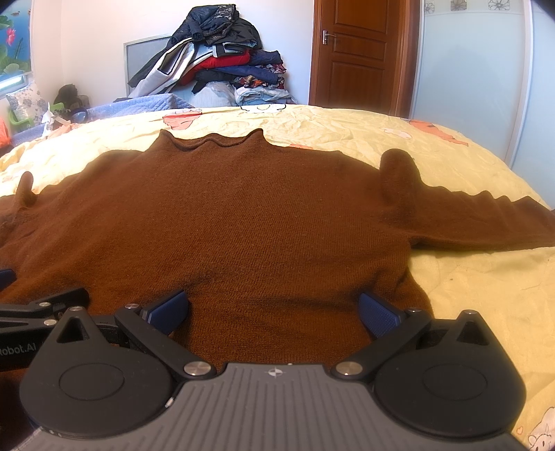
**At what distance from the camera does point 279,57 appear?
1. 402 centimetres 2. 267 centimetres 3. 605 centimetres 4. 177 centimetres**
4. 177 centimetres

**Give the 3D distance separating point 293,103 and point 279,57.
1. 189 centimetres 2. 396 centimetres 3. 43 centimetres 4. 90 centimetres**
3. 43 centimetres

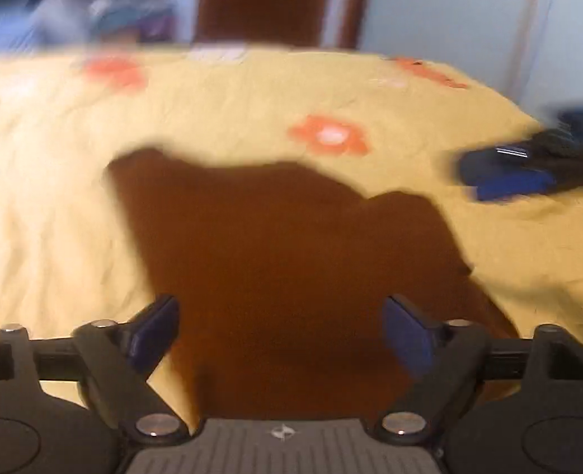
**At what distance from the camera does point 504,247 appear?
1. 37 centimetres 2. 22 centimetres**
1. 37 centimetres

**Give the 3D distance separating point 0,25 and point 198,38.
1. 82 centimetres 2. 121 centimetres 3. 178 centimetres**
3. 178 centimetres

